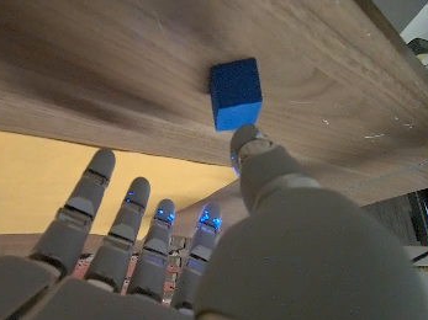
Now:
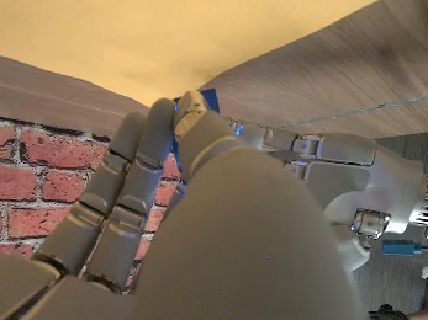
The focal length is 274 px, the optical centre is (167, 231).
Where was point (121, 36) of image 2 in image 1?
[102, 215]
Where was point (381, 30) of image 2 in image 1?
[240, 190]
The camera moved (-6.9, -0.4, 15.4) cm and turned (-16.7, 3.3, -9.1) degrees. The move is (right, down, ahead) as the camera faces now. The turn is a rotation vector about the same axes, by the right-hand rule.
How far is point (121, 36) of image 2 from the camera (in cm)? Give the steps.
Match in image 1: (102, 215)
Lens distortion: small, but non-square pixels can throw off triangulation
Depth by eye: about 23.6 cm
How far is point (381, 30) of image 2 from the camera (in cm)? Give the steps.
Match in image 1: (240, 190)
Lens distortion: small, but non-square pixels can throw off triangulation
Depth by eye: about 21.6 cm
